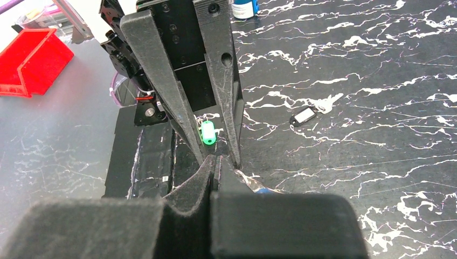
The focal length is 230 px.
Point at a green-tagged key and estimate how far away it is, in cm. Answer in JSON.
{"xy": [208, 132], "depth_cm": 40.7}
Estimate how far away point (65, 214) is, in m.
0.032
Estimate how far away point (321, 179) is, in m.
0.330
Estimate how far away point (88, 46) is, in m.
0.654
